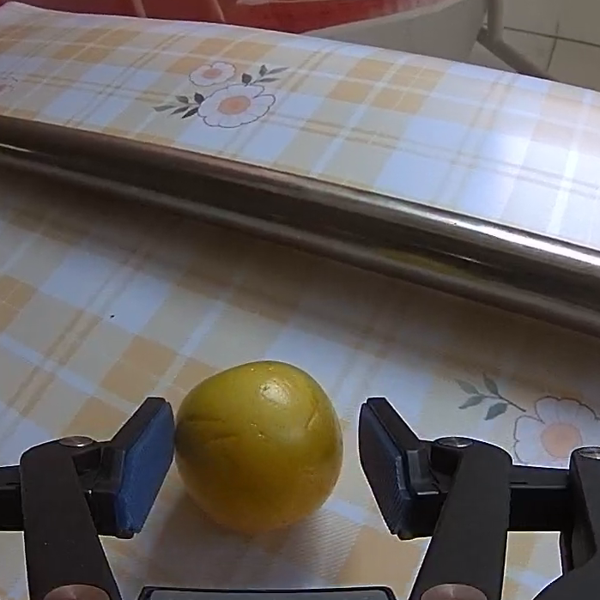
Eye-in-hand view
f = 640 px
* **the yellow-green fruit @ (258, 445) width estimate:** 1.6 inches
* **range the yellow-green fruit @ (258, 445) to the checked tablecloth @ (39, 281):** 6.3 inches
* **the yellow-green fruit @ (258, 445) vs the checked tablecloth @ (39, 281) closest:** The yellow-green fruit
